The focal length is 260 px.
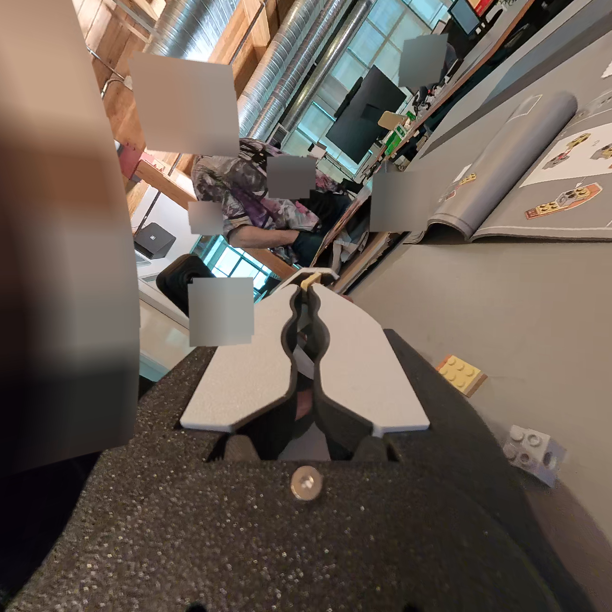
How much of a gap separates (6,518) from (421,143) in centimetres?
454.0

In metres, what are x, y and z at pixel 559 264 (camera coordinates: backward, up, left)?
(-0.147, 0.024, -0.145)

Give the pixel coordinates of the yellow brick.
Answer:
[310, 280]

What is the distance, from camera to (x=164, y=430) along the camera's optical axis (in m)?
0.062

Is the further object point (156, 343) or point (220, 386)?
point (156, 343)

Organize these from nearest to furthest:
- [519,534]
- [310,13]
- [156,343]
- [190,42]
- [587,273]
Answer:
[519,534], [587,273], [190,42], [156,343], [310,13]

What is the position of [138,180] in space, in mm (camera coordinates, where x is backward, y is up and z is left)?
(-3258, 1592, 2130)

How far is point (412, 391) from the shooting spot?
0.239ft

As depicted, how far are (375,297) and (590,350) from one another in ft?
0.807

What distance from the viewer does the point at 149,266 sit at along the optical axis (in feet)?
11.764

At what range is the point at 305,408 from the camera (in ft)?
0.881

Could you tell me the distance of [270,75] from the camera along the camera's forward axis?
408.0cm

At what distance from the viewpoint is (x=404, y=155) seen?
12.039 feet

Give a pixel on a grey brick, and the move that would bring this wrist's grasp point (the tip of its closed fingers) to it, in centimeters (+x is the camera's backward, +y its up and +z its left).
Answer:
(529, 453), offset (4.0, -6.9, -9.1)

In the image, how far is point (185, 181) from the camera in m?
3.366

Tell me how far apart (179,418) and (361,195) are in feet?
2.020

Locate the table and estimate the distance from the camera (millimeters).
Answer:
(480, 314), 175 millimeters

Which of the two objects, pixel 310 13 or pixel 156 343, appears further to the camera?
pixel 310 13

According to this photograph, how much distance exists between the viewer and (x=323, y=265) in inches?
25.60

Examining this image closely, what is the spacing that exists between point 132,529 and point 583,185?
259 millimetres
